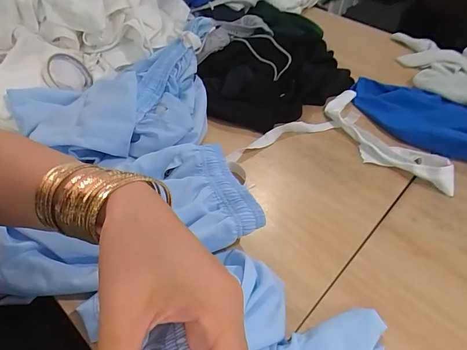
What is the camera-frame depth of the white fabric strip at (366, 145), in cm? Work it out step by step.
Edge pixels: (226, 156), (454, 190)
True size across the view ≈ 44.0 cm
Size in pixels = √((454 − 226)² + (190 − 156)²) = 231 px
Focal length ≈ 320 px
Distance from the camera = focal length × true size / size in pixels = 320 × 44.0 / 231 = 61.0 cm
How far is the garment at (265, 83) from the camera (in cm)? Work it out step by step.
Edge pixels: (206, 111), (336, 60)
True size across the view ≈ 30.4 cm
Size in pixels = √((336 − 206)² + (111 − 60)²) = 140 px
Distance from the camera = focal length × true size / size in pixels = 320 × 30.4 / 140 = 69.5 cm
